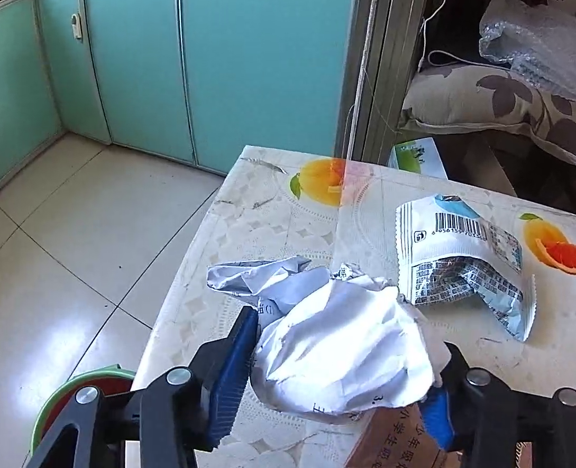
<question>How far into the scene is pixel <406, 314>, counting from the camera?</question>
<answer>7.9 centimeters</answer>
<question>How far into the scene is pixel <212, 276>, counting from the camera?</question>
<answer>13.0 centimeters</answer>
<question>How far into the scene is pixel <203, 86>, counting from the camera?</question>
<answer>71.9 centimeters</answer>
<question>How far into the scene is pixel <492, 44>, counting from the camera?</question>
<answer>41.9 centimeters</answer>
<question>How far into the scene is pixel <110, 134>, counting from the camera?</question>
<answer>101.5 centimeters</answer>
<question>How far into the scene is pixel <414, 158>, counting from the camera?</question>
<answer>59.0 centimeters</answer>
